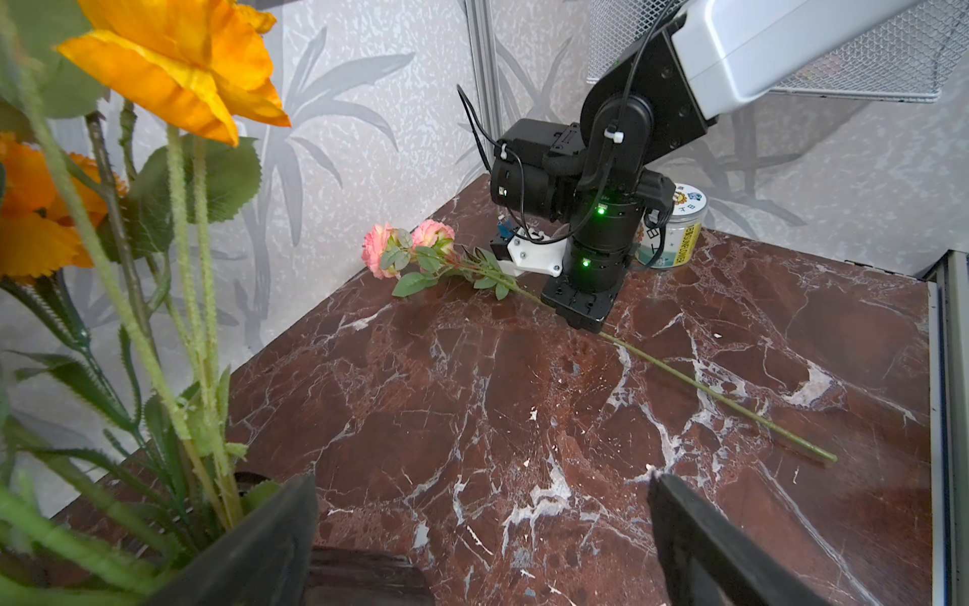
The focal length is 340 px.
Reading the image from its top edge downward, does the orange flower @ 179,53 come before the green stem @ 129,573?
yes
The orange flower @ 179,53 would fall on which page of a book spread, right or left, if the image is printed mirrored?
right
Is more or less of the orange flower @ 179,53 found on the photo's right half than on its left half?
less
